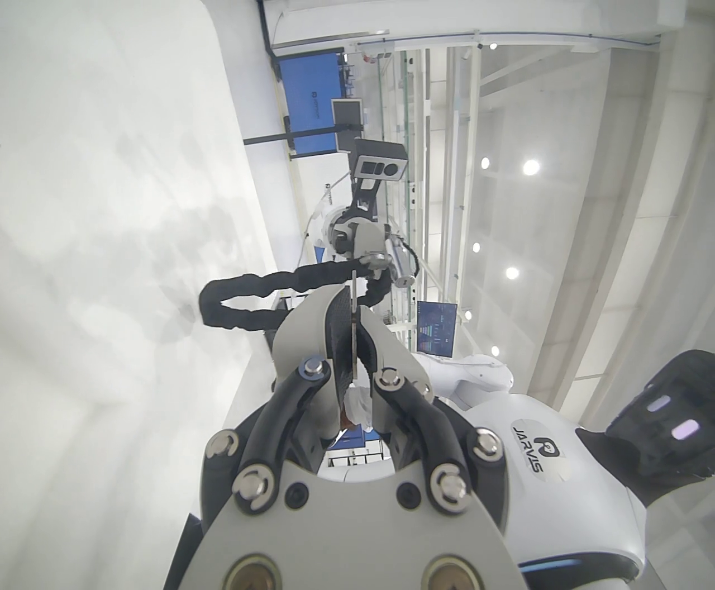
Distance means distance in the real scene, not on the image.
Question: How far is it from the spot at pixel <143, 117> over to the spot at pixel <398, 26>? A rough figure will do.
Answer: Straight line: 14 ft.

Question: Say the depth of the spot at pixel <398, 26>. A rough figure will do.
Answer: It's about 10 ft away.

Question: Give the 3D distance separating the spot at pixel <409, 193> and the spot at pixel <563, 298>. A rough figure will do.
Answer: Looks like 11 ft.

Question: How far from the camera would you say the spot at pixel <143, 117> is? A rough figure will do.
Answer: That's 1 ft.

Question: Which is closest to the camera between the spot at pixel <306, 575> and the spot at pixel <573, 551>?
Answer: the spot at pixel <306, 575>

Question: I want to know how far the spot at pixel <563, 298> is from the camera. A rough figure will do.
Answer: It's about 12 ft away.

